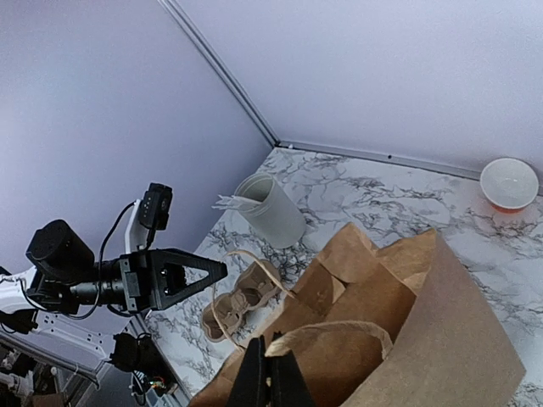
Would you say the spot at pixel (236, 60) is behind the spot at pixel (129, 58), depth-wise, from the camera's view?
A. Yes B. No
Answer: A.
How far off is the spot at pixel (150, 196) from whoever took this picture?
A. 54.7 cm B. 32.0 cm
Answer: B.
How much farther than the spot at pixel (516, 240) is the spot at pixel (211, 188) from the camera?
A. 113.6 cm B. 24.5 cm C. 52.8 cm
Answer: C.
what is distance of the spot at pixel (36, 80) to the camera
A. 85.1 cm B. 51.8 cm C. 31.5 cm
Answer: B.
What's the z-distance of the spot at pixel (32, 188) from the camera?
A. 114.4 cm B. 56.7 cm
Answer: B.
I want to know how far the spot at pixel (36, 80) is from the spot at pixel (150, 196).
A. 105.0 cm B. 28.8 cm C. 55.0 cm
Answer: C.
